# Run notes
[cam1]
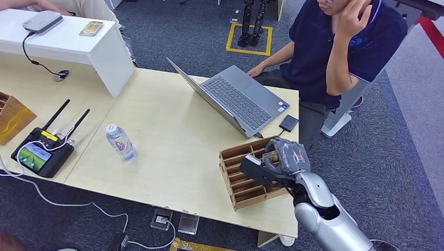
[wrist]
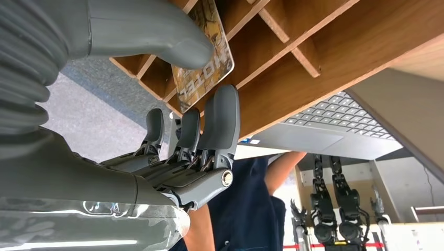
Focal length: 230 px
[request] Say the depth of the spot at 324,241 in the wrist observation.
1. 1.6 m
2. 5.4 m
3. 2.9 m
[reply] 1
